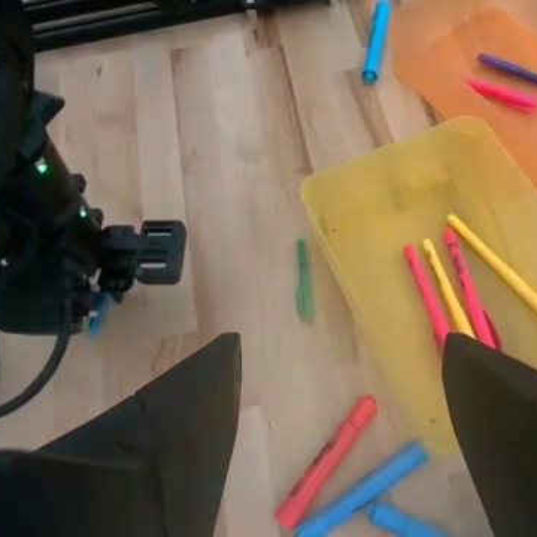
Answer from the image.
<question>Which sideways error, right or left from the camera's view, does the gripper have when the blue marker at (409,457) is the reference?
[1] right [2] left</question>
<answer>2</answer>
<question>To wedge a folded napkin into the gap between the red marker at (290,513) and the blue marker at (409,457), which side of the blue marker at (409,457) should it go against, from the camera's view: left or right?
[1] right [2] left</question>
<answer>2</answer>
<question>Moving the yellow bin at (382,200) away from the photo's centre by pushing: which side is the pusher on, left or right?
[1] left [2] right</question>
<answer>1</answer>
